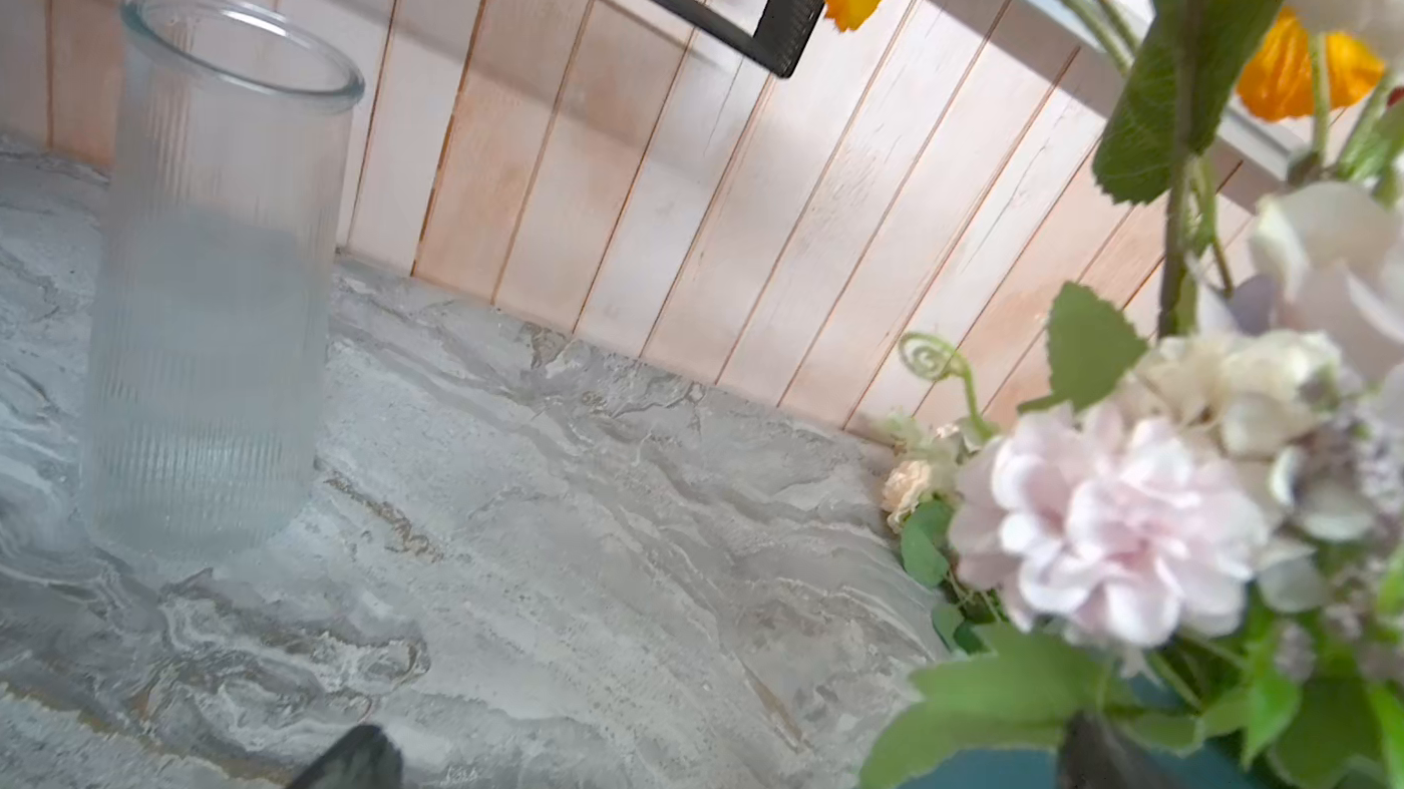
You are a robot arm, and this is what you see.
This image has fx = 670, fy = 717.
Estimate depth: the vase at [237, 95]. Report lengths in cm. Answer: About 20.6 centimetres.
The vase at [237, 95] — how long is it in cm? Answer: About 20.6 centimetres.
